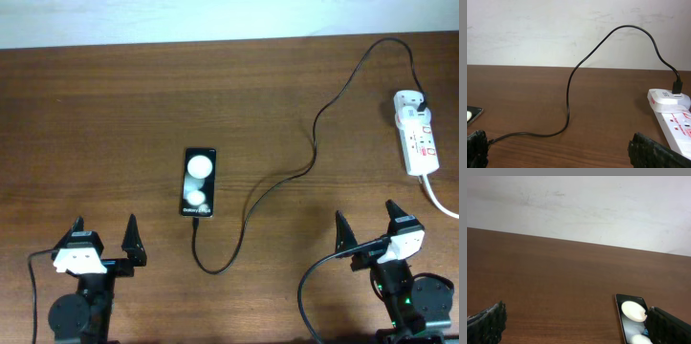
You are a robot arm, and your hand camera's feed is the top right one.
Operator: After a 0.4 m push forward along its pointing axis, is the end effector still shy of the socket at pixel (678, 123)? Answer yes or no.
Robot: no
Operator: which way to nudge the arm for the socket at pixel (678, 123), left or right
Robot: right
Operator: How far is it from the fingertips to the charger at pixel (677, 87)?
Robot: 0.331 m
